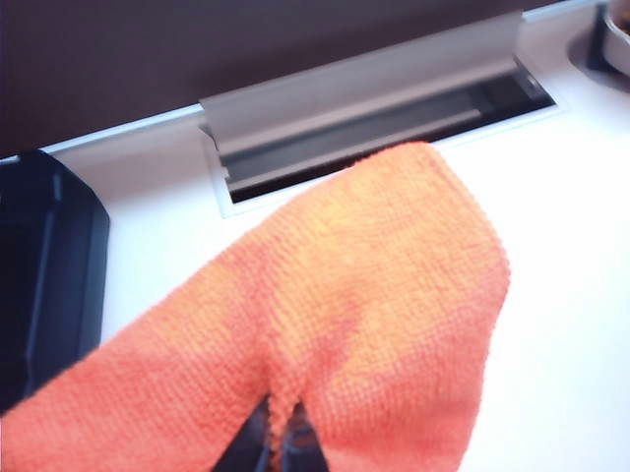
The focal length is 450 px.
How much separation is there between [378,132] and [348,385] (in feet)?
1.399

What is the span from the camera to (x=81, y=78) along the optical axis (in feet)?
1.428

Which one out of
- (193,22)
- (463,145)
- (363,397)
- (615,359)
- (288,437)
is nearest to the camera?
(288,437)

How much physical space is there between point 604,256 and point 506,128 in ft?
0.553

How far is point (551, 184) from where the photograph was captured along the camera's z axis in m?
0.449

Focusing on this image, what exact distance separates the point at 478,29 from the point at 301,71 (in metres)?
0.201

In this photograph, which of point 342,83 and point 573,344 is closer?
point 573,344

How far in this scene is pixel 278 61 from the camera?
0.488m

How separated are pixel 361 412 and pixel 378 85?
1.511 ft

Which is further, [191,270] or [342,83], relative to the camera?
[342,83]

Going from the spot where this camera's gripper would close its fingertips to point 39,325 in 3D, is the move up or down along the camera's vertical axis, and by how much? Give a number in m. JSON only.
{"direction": "down", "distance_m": 0.025}

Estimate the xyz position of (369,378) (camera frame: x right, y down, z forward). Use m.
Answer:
(0.011, 0.034, 0.107)

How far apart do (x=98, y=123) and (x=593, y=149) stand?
1.725ft

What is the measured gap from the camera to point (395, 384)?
109 millimetres

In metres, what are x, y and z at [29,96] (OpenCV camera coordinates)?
(-0.285, -0.136, 0.434)

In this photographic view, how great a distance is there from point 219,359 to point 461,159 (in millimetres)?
418

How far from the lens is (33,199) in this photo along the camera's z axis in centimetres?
36.4

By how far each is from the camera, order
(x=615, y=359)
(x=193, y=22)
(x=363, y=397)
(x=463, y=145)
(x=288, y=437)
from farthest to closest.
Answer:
(x=463, y=145)
(x=193, y=22)
(x=615, y=359)
(x=363, y=397)
(x=288, y=437)

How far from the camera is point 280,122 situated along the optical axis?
50.6cm

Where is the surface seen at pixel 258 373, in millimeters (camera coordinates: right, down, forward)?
(-15, 32, 107)

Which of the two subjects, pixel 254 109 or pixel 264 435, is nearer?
pixel 264 435

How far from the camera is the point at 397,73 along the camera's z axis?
0.506 meters

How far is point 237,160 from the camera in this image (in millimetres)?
492

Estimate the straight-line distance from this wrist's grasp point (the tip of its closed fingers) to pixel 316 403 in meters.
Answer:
0.011

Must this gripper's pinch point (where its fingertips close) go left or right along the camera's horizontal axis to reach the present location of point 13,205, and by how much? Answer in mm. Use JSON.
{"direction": "left", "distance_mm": 241}

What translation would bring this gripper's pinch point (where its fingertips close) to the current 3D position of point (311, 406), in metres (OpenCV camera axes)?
(0.007, 0.001, 0.008)

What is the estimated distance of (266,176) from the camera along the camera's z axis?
479mm
